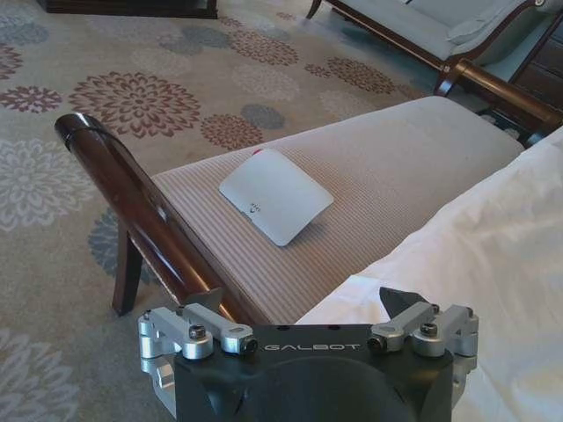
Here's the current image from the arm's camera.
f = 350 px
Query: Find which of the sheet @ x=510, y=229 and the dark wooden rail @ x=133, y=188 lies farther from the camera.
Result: I'd go with the sheet.
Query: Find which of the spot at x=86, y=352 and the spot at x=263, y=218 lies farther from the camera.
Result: I'd go with the spot at x=86, y=352.
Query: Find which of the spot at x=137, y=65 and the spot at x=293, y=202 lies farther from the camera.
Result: I'd go with the spot at x=137, y=65.
